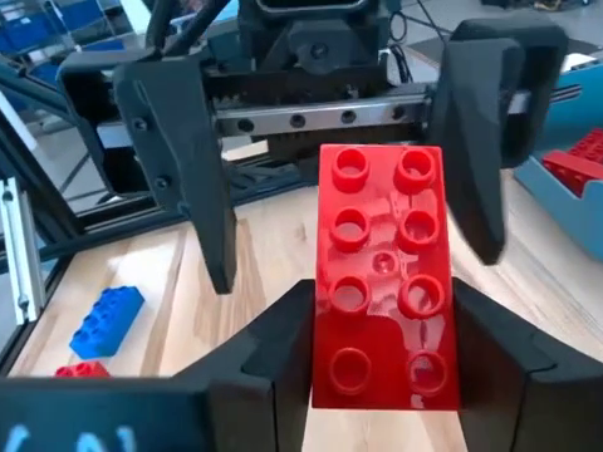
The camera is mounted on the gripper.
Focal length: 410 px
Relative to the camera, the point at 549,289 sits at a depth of 28.0 centimeters.
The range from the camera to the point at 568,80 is 37.7 centimeters.
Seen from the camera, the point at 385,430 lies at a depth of 23.5 centimeters.
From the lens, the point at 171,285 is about 40.5 centimeters away.
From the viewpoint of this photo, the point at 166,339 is 34.7 centimeters away.
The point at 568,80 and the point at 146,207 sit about 49.0 centimeters from each other.
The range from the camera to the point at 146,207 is 51.7 centimeters.
